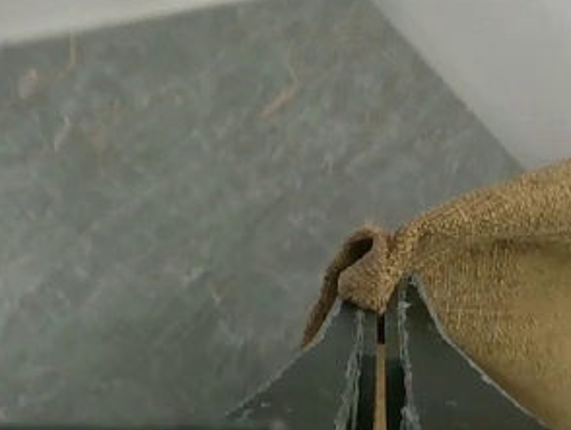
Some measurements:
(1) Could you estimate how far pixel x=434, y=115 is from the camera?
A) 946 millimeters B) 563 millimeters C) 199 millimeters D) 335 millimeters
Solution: A) 946 millimeters
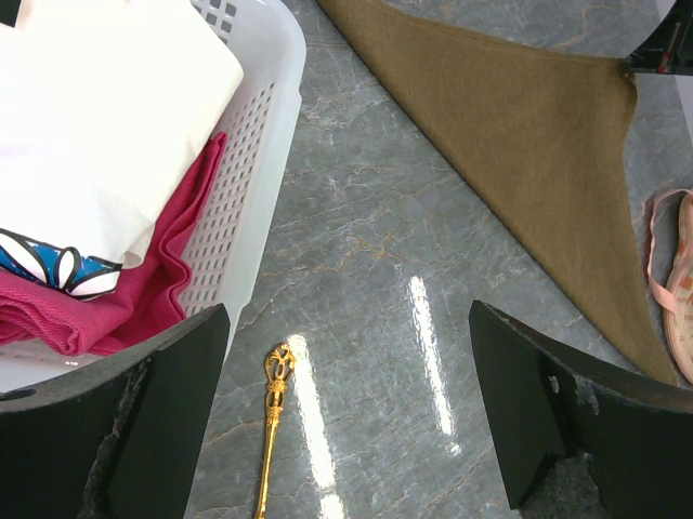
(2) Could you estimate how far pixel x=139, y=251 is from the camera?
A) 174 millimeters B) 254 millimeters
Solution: B) 254 millimeters
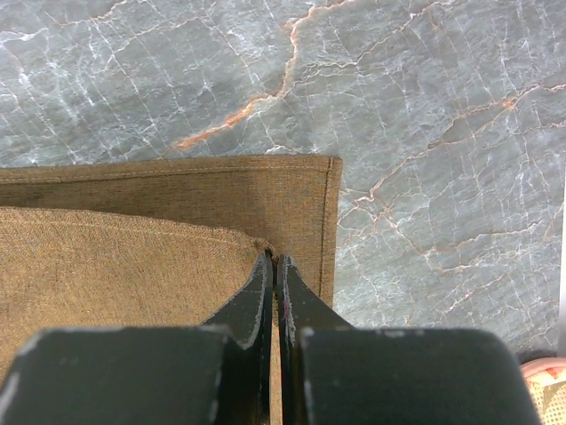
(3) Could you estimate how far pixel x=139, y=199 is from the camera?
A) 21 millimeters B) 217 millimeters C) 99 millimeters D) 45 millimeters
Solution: B) 217 millimeters
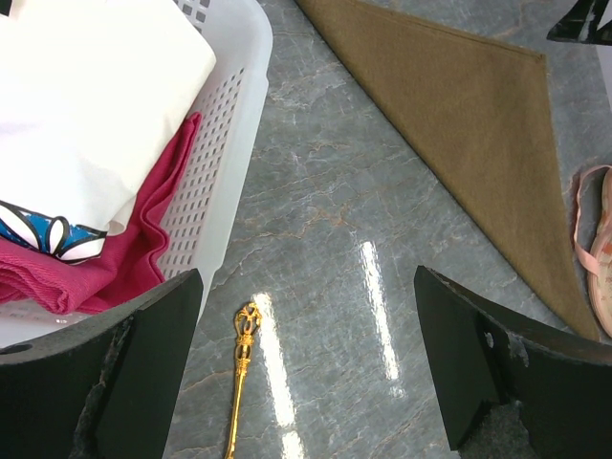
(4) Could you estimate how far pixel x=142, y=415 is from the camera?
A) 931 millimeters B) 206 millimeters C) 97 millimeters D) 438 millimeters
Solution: C) 97 millimeters
